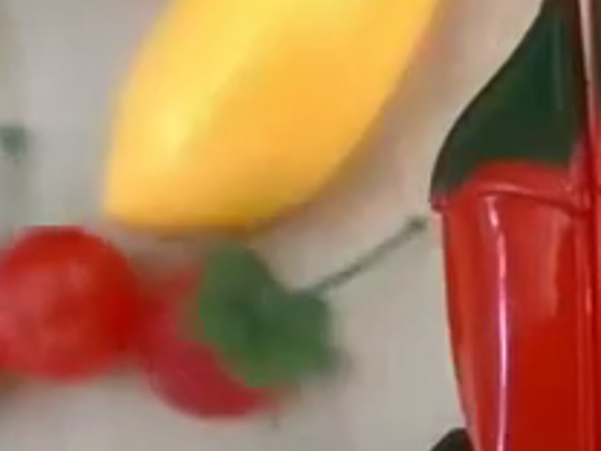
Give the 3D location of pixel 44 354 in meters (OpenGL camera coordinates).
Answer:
(-0.039, -0.020, -0.155)

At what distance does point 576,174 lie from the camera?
7.6 cm

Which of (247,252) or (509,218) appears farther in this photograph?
(247,252)

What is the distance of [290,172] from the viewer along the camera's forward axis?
0.15m

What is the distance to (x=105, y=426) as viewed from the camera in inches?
6.66

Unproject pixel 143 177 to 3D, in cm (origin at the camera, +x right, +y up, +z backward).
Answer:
(-2.3, 0.7, -15.1)

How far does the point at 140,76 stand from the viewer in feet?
0.50

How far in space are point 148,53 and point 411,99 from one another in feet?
0.14

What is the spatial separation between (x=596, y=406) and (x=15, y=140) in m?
0.13

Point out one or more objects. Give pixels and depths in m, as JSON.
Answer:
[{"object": "yellow banana", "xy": [287, 1], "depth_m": 0.141}]

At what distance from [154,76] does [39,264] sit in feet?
0.11

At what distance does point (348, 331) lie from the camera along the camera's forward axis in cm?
16.1

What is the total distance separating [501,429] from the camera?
80 mm

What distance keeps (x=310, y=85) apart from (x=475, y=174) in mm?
66

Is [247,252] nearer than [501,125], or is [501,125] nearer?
[501,125]

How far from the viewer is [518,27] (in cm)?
16.2

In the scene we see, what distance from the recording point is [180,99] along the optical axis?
0.15m
